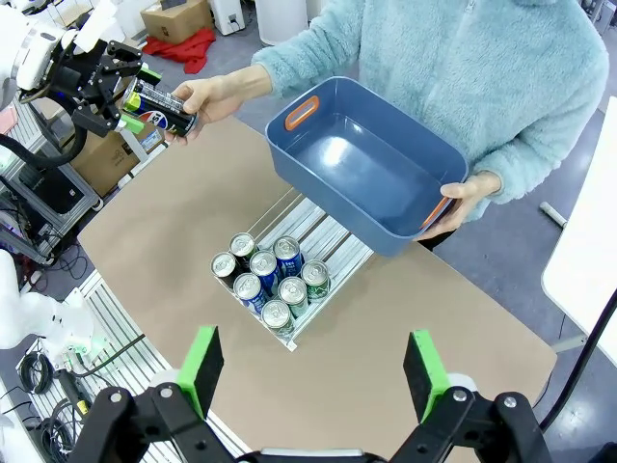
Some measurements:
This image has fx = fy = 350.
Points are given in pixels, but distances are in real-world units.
* **direct distance the point at [321, 251]–the point at [526, 343]:** 54.2 centimetres
* **distance from camera to the point at [56, 374]:** 78.5 centimetres
* **the point at [218, 177] z distance from camera:** 91.1 centimetres
* **the point at [138, 268] farther than the point at [292, 391] by:** 13.7 centimetres
* **far object the point at [321, 251] vs the point at [174, 19]:** the point at [174, 19]
* **estimated depth of the point at [526, 343]:** 67.5 centimetres
